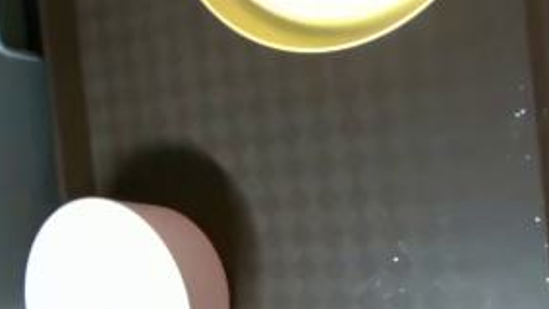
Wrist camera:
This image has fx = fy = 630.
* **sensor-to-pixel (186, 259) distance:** 327 millimeters
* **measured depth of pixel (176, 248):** 326 millimeters
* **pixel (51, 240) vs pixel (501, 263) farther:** pixel (51, 240)
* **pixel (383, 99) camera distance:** 298 millimeters
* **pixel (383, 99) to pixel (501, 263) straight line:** 95 millimeters
